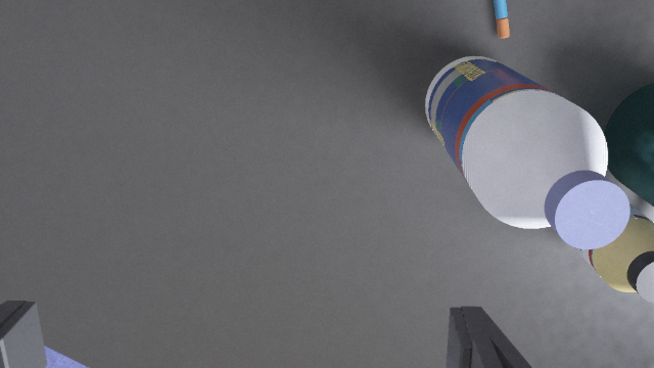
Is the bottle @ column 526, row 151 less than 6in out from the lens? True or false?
false
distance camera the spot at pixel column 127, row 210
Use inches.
Maybe 19.1in.
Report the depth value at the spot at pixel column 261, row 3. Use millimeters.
About 435mm.
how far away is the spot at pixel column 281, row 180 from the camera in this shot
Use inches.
18.8in from the camera.
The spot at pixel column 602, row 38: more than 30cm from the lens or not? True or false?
true
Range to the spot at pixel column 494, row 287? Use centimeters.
Approximately 50.8cm.
